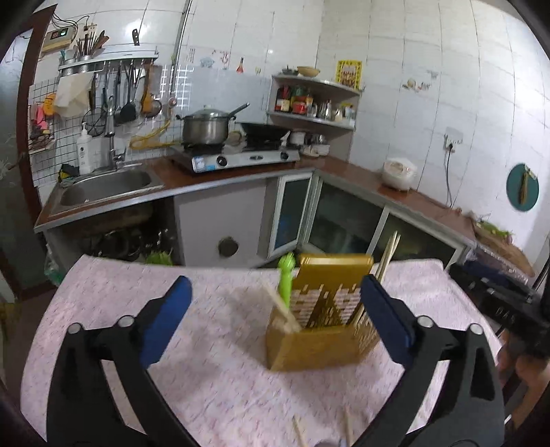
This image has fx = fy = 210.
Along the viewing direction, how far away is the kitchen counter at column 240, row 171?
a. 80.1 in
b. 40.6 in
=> b.
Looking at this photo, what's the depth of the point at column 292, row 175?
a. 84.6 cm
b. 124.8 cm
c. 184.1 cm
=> b.
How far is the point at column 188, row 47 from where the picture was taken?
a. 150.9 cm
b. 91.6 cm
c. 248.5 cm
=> b.
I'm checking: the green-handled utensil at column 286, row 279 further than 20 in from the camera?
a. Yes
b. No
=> b.
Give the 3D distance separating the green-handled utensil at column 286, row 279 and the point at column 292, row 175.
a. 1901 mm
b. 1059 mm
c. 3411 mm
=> b.
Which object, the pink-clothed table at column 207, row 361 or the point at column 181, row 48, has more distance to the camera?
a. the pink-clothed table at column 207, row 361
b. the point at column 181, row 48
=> b.
